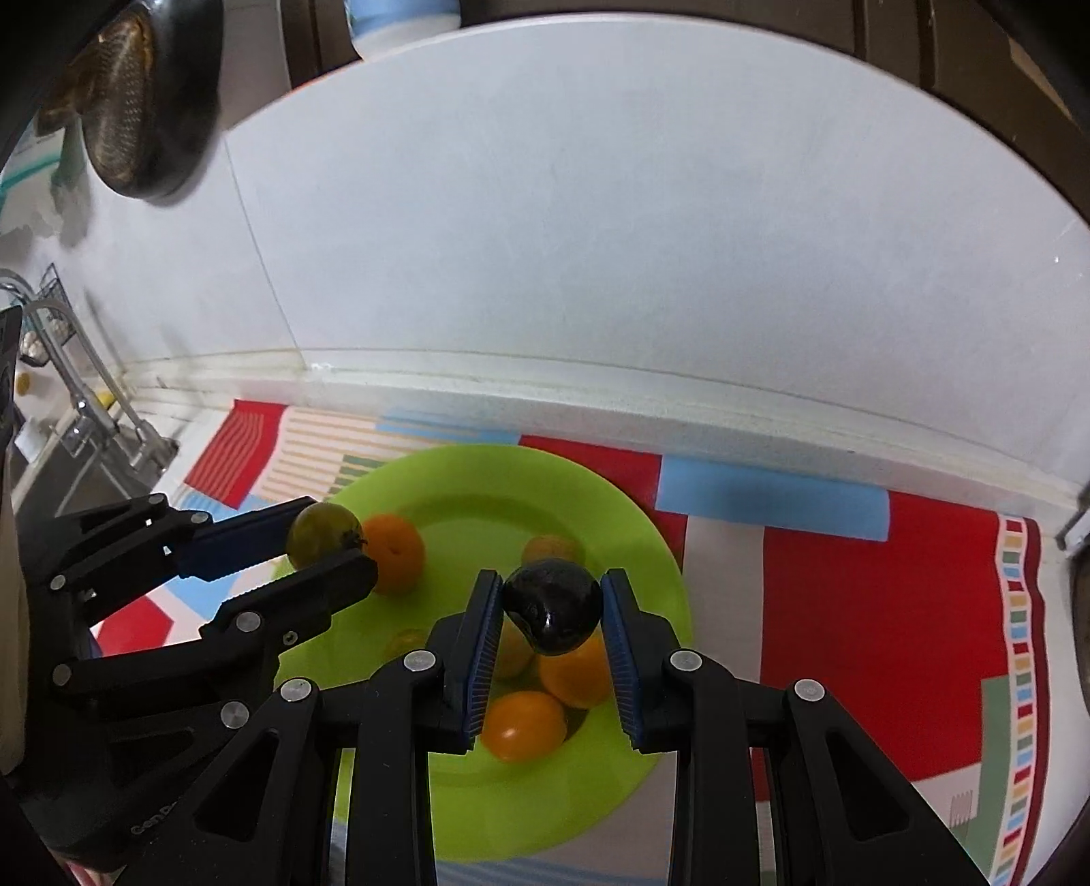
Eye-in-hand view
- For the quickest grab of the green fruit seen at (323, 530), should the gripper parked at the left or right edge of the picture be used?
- Left
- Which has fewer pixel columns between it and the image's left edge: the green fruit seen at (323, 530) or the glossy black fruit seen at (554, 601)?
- The green fruit
